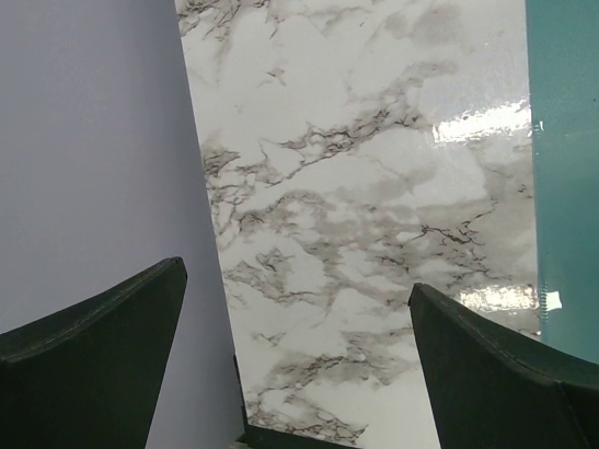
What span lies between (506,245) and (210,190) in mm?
226

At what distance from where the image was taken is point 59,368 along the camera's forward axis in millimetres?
81

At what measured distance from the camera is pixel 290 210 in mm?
313

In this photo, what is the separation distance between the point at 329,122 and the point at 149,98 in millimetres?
162

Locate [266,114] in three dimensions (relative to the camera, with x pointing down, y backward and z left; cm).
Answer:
(-7.9, -31.3, 2.4)

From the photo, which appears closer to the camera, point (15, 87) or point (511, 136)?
point (511, 136)

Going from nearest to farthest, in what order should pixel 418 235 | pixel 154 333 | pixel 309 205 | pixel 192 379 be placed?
pixel 154 333 → pixel 418 235 → pixel 309 205 → pixel 192 379

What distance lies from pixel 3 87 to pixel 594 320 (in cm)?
36.7

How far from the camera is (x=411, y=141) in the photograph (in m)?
0.257

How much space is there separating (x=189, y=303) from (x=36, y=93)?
193 mm

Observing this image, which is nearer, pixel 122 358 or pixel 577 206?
pixel 122 358

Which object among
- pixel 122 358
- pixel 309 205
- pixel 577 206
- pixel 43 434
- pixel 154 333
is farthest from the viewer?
pixel 309 205

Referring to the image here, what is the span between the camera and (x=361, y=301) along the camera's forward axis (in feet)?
0.955

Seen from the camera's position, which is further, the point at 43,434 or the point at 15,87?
the point at 15,87

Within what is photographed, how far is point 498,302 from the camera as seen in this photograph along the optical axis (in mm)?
241

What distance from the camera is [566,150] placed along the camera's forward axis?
0.213 metres

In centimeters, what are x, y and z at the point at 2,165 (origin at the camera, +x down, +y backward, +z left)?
(-3.6, -26.5, 18.2)

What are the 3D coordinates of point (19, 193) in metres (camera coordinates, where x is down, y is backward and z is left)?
(-0.019, -0.271, 0.176)

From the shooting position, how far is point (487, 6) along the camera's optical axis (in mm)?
224

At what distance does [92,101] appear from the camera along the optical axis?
1.036ft

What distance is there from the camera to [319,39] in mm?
281

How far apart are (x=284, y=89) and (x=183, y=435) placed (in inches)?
11.46

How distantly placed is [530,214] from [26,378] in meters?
0.232
